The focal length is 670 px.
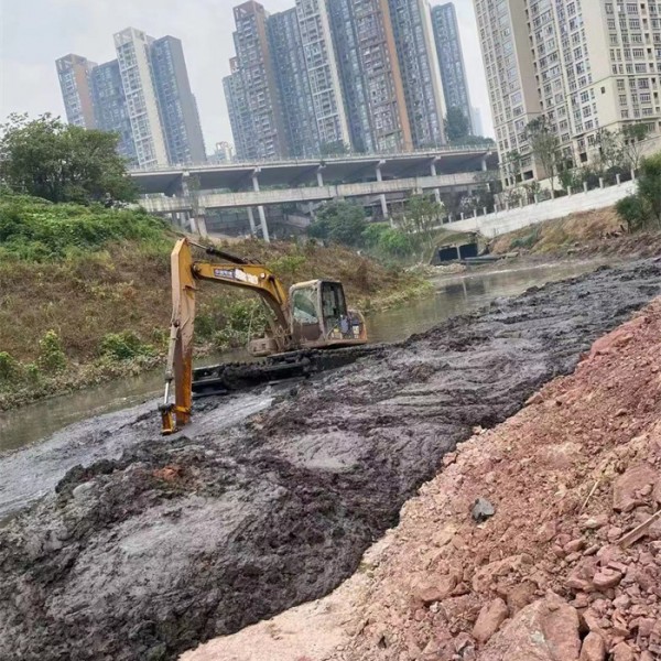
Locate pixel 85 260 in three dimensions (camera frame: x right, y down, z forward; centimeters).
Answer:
(-1149, -328, 3134)

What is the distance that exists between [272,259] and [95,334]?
15.0 metres

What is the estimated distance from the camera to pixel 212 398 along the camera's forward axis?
14383mm

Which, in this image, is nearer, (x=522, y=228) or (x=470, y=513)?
(x=470, y=513)

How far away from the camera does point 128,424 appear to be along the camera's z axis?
13.2 metres

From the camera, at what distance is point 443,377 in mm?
12125

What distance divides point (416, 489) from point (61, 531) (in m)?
3.75

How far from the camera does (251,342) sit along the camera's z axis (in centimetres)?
1549

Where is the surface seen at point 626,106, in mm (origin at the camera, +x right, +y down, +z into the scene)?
(34763, -26347, 78562)

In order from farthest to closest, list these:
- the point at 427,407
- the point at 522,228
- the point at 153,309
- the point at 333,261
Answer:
the point at 522,228 → the point at 333,261 → the point at 153,309 → the point at 427,407

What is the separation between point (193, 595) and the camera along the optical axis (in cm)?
552

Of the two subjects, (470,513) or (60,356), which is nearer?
(470,513)

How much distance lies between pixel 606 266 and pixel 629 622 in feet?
108

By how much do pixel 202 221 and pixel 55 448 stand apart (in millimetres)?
64239

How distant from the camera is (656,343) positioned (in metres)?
7.77

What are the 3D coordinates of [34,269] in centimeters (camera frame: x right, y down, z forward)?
(-1311, -271, 2962)

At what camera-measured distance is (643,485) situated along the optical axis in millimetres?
4344

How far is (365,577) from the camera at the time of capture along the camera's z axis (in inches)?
219

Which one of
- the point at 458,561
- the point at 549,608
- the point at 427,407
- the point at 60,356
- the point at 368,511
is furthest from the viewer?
the point at 60,356

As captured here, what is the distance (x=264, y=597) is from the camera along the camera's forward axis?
545cm

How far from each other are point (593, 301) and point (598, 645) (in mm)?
17662

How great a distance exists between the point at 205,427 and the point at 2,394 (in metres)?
11.2

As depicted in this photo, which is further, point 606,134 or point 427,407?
point 606,134
